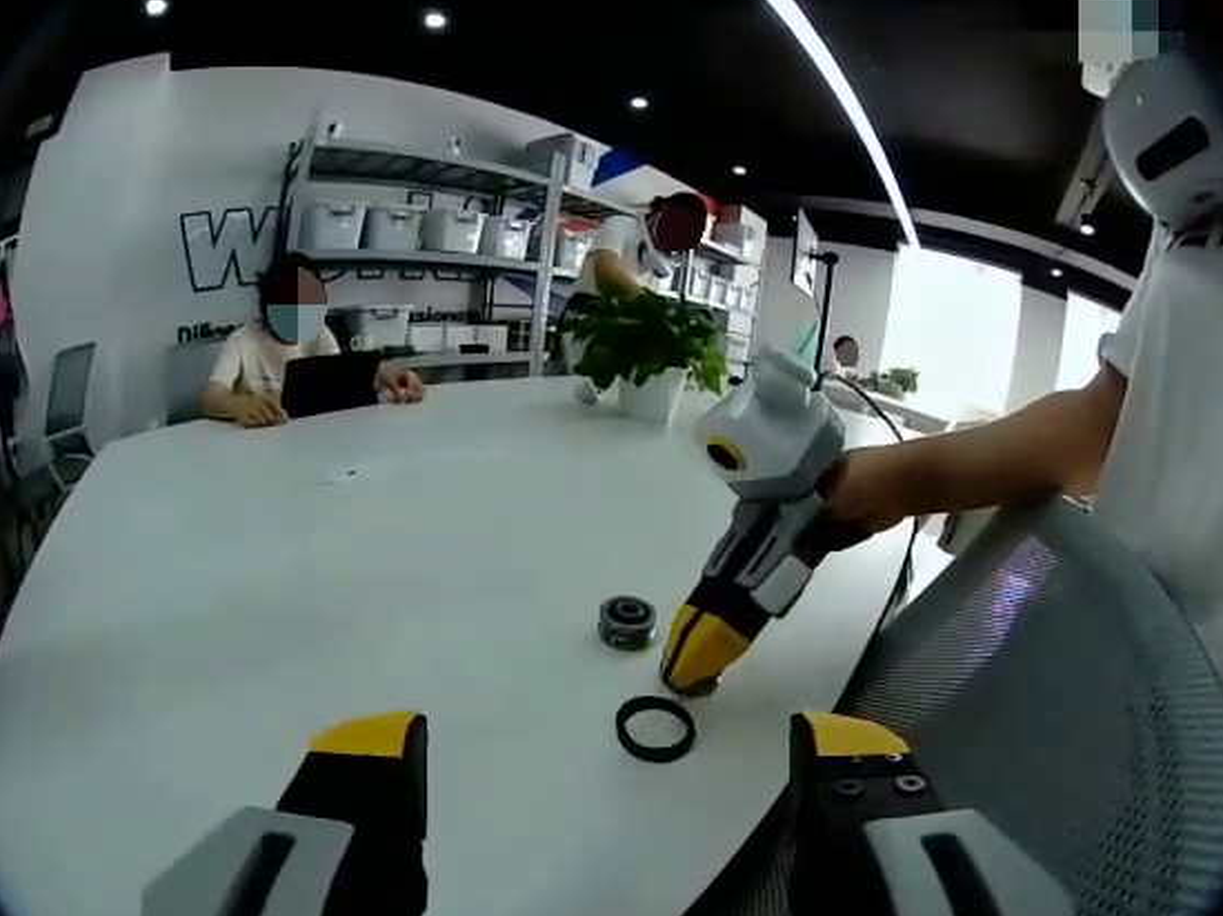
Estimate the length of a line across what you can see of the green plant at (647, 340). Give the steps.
Physical size ≈ 29.7 cm
Opposite edges: (574, 338), (714, 343)
Size in pixels = √((714 - 574)² + (343 - 338)²) = 140 px
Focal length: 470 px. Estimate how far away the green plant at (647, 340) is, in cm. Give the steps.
Distance = focal length × physical size / size in pixels = 470 × 29.7 / 140 = 99.7 cm
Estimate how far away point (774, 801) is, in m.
0.208
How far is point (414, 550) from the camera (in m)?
0.403
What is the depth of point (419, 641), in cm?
29.3
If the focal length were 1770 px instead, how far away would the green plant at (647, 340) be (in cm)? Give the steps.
Distance = focal length × physical size / size in pixels = 1770 × 29.7 / 140 = 375.5 cm
